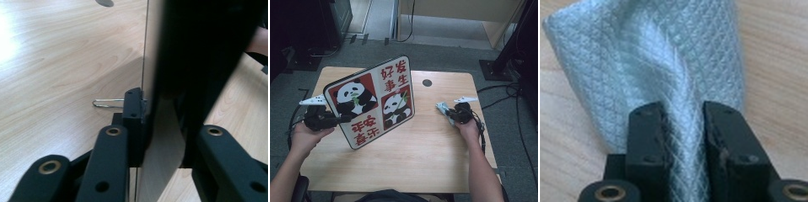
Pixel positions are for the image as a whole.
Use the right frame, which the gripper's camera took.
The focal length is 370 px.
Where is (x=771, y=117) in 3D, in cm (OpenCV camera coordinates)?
(3.1, 0.5, 12.2)

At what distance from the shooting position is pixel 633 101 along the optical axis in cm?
9.8

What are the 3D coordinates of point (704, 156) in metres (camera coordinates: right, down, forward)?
(0.007, 0.013, 0.087)

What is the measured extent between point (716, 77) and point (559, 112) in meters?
0.056

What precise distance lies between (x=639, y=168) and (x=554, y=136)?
0.058 metres

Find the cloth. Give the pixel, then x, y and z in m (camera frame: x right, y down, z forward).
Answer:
(658, 36), at (-0.004, -0.017, 0.097)

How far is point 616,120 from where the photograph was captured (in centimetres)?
9.7

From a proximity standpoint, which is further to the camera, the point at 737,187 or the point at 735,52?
the point at 735,52

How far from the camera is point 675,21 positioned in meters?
0.098

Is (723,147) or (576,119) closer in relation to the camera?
(723,147)

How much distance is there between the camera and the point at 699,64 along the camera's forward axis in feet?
0.327

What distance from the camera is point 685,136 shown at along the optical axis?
0.088 m

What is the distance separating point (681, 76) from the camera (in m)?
0.094

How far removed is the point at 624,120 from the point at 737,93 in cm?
3.3

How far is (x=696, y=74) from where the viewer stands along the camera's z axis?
0.100 m

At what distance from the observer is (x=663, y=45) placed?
0.317ft

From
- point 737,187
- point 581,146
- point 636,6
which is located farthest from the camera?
point 581,146
